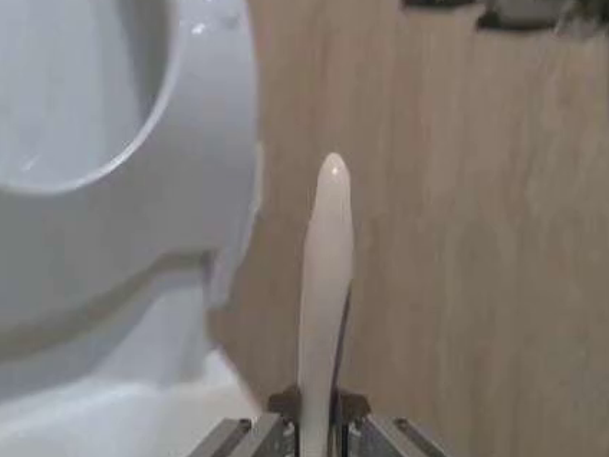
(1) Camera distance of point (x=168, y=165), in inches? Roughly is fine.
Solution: About 13 inches.
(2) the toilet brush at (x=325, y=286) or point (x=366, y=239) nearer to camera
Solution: The toilet brush at (x=325, y=286).
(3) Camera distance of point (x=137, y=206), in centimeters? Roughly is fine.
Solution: About 33 centimeters.
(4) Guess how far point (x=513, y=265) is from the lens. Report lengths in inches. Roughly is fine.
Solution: About 23 inches.
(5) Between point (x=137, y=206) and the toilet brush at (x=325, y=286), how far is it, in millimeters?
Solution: About 198 millimeters.
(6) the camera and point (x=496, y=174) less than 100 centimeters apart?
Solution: Yes.
